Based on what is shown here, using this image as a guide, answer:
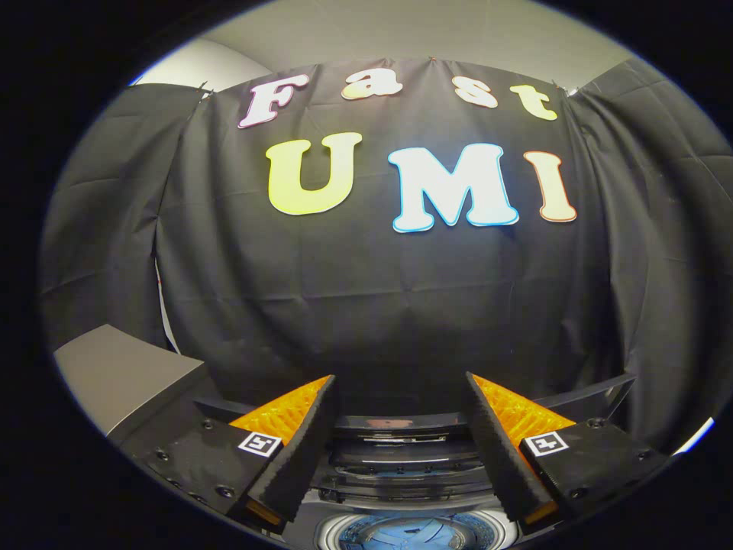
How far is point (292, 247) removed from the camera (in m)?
0.718

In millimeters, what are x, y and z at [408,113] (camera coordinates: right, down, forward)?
(109, -621, 660)

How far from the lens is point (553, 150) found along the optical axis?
58.9 centimetres

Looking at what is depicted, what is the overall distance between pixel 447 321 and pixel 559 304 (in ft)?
1.257

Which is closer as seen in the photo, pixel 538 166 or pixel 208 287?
pixel 538 166

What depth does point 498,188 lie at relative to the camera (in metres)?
0.610

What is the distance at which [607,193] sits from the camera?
485 millimetres

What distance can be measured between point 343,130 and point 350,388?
3.122 feet

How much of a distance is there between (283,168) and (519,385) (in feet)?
3.724

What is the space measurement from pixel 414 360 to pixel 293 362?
0.382 metres

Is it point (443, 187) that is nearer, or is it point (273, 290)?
point (443, 187)

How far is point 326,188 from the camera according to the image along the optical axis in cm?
70.2

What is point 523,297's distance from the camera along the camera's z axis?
2.040 feet

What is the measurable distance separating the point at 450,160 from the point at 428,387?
0.791m

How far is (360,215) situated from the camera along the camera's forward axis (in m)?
0.687

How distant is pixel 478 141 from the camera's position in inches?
24.55

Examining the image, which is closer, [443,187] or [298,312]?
[443,187]

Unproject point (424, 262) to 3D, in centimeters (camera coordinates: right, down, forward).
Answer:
(15.5, -4.0, 65.7)

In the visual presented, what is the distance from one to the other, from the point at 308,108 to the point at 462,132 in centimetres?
55.9

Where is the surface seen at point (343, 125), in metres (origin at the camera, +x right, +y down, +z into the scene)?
(-0.102, -0.571, 0.696)

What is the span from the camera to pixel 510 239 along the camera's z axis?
2.026 feet
